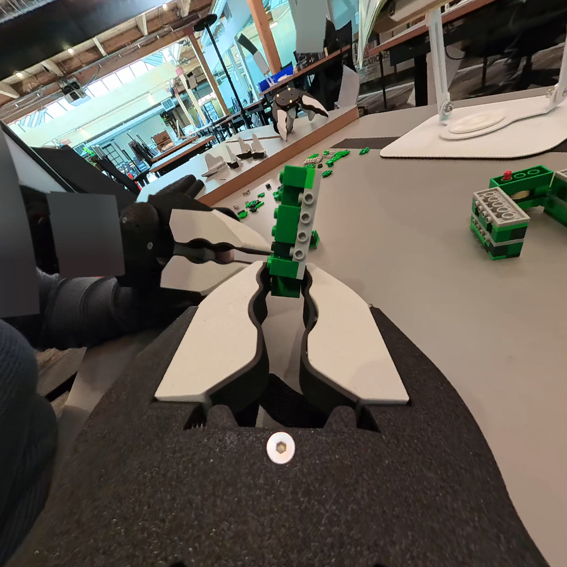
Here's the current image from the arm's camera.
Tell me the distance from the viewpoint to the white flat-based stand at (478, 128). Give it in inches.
12.5 in

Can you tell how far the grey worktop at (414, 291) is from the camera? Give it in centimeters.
18.6 cm

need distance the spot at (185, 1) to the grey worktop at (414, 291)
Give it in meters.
7.876 m

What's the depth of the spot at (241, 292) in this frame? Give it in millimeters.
101 mm

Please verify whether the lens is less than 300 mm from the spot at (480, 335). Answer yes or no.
Yes

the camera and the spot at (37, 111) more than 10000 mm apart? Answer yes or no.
No

